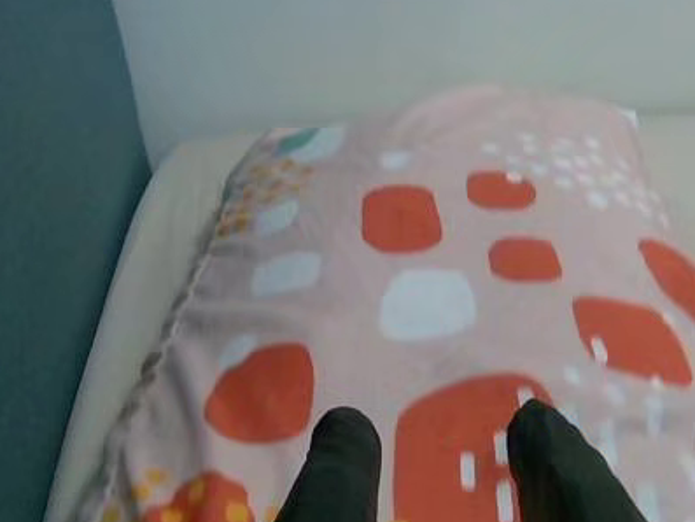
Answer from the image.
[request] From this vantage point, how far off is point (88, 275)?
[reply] Approx. 60.0 cm.
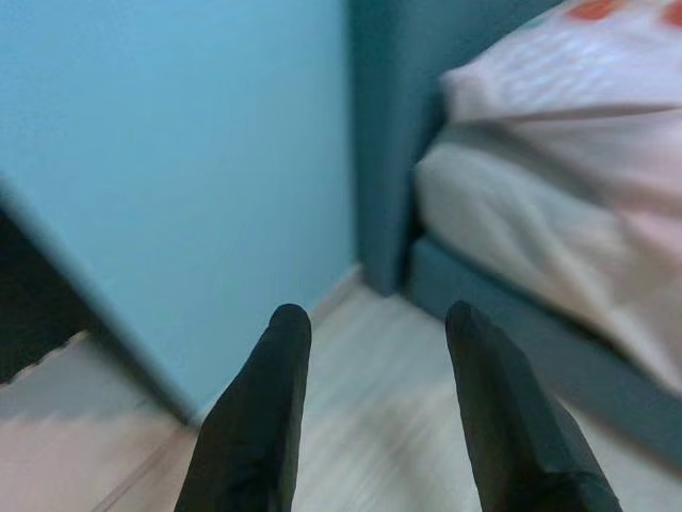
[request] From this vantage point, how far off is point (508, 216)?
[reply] Approx. 57.6 cm.
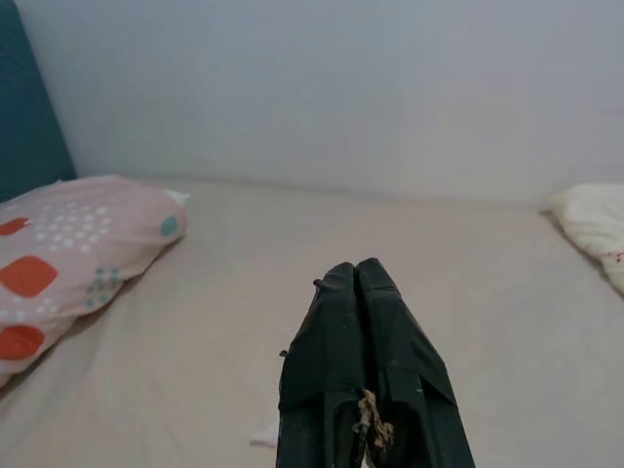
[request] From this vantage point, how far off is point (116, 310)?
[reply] Approx. 64.2 cm.
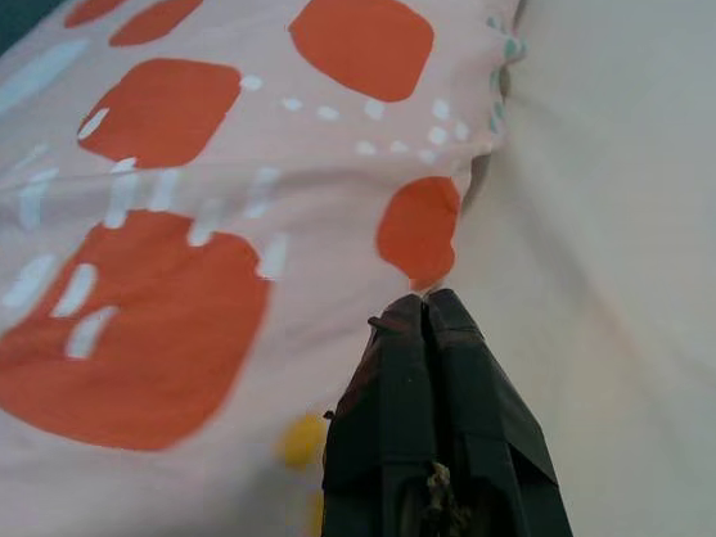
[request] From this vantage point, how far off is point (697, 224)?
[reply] Approx. 24.9 cm.
